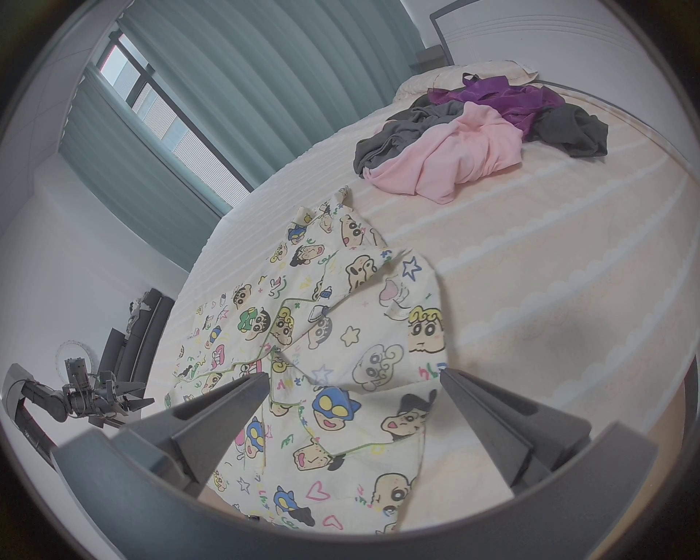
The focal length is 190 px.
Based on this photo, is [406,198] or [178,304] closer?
[406,198]

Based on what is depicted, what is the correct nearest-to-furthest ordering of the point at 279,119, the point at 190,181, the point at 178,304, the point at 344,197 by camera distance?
the point at 344,197 → the point at 178,304 → the point at 279,119 → the point at 190,181

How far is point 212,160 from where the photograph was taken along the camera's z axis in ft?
4.13

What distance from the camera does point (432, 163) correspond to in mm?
212

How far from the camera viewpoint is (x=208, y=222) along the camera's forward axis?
1.60 m

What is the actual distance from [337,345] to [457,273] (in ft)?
0.48

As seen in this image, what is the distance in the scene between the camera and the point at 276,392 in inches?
7.15

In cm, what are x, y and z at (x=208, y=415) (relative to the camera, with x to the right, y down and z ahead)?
(-4.6, 4.4, 4.4)

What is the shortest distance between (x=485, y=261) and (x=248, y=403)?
217 mm

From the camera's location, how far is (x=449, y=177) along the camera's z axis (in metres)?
0.20

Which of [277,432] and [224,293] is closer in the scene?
[277,432]

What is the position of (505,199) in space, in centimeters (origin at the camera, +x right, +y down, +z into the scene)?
(19.5, -10.0, 18.3)

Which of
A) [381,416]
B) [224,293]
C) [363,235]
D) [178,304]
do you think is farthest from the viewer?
[178,304]

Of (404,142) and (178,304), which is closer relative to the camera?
(404,142)

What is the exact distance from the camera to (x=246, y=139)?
1138mm

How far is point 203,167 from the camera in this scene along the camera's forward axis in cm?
127.4

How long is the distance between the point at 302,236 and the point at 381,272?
0.18 metres

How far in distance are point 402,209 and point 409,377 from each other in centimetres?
22.8

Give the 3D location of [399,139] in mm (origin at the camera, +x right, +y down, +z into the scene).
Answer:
(83, -234, 264)

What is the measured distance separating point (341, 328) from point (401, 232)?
0.478 ft

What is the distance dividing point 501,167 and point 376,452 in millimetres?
347

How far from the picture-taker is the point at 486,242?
0.17m

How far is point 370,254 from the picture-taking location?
0.711ft
